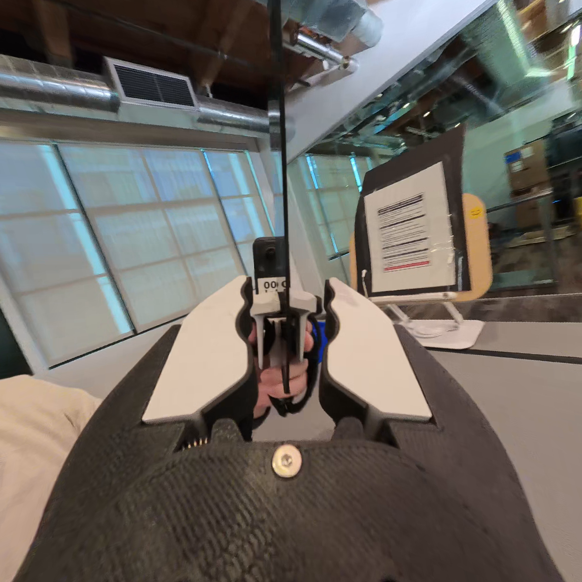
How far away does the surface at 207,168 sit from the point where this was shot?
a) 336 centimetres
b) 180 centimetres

a

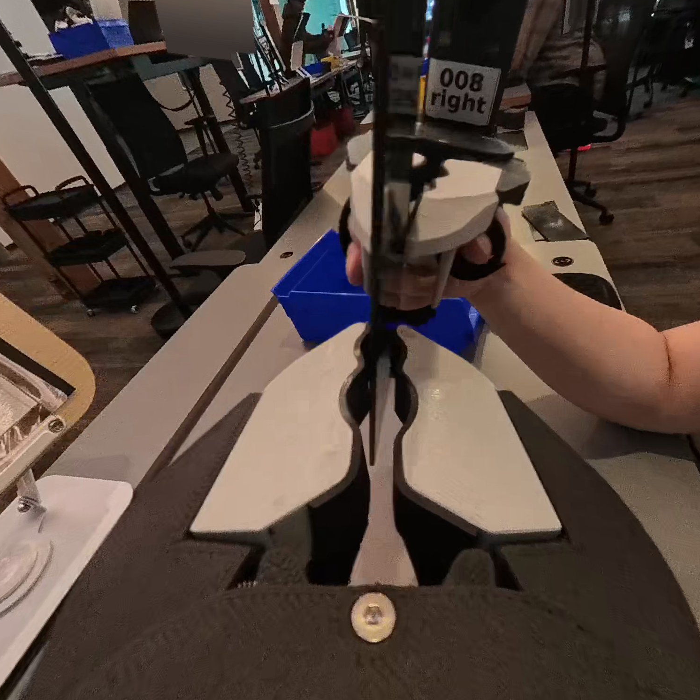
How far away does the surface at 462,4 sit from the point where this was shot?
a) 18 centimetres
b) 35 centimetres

a

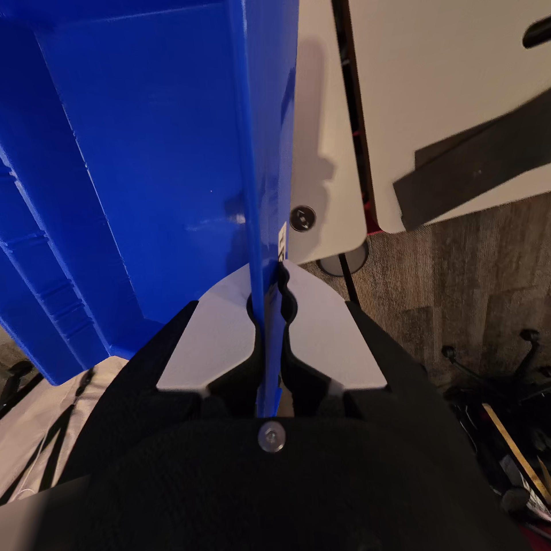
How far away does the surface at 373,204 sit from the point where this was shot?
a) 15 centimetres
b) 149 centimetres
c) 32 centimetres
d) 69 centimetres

c

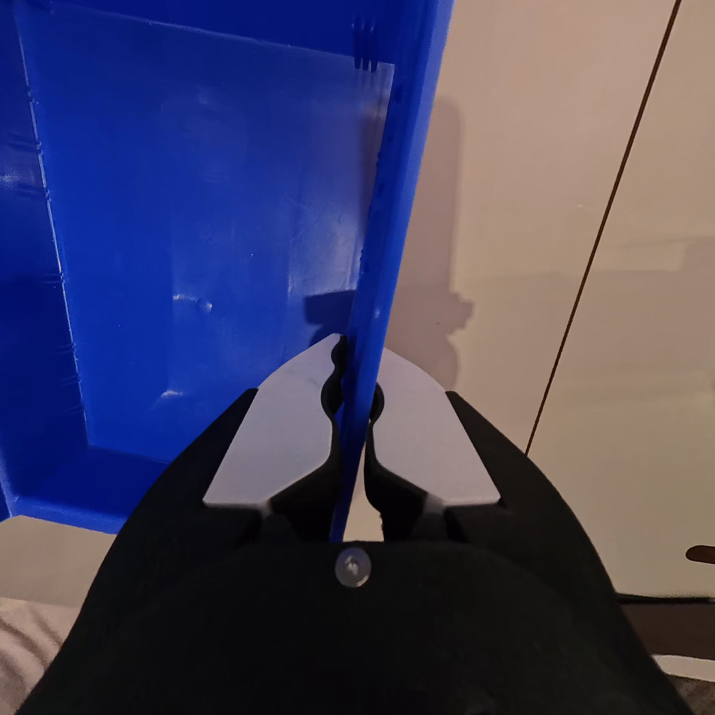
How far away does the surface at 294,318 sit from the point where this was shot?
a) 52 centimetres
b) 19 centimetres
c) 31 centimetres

b

